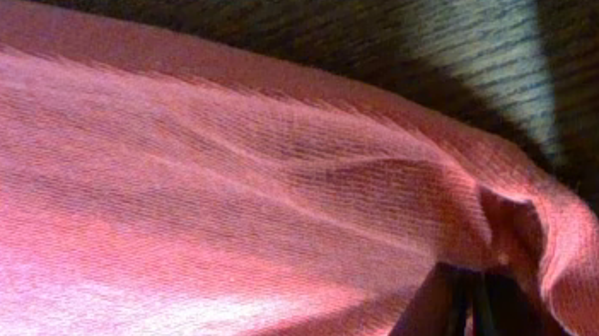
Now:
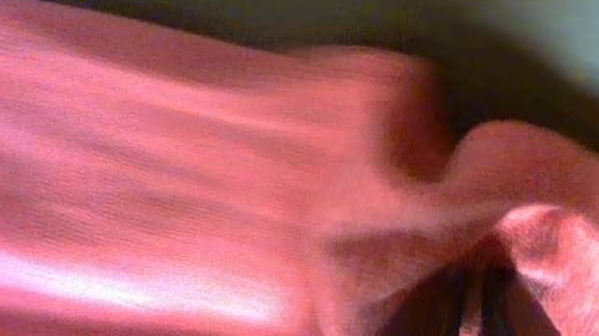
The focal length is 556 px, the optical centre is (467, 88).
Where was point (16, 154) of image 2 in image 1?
out of view
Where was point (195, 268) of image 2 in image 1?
out of view
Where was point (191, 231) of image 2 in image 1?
out of view
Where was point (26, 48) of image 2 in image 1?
out of view
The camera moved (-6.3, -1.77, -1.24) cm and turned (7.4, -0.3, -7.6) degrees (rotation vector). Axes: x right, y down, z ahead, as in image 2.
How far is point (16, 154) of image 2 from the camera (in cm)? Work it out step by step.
Match in image 1: out of view, so can't triangulate
Depth ≈ 9.2 cm
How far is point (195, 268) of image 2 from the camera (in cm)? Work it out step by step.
Match in image 1: out of view, so can't triangulate
Depth ≈ 9.8 cm
